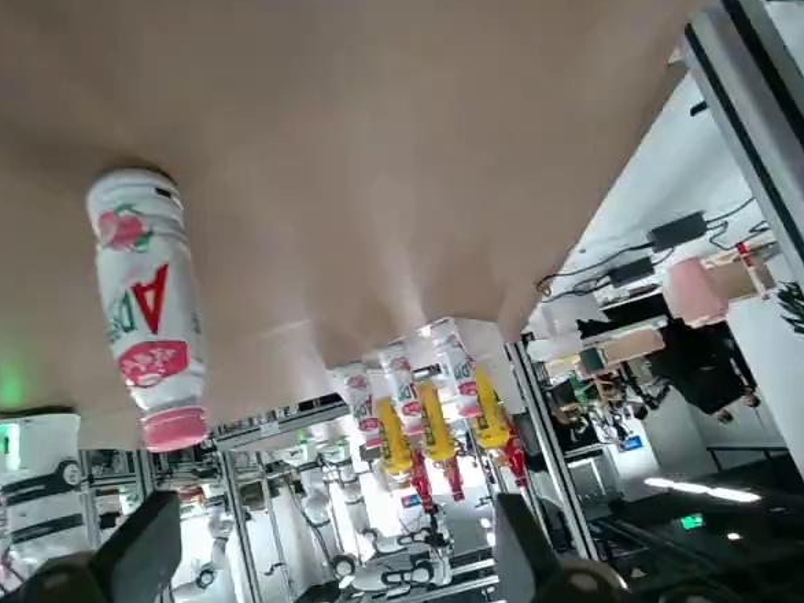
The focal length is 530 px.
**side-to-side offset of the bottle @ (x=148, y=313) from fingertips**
142 mm to the left

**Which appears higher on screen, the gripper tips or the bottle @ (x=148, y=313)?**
the bottle @ (x=148, y=313)

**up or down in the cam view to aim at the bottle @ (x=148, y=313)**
up

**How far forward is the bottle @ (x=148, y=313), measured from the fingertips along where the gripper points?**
202 mm

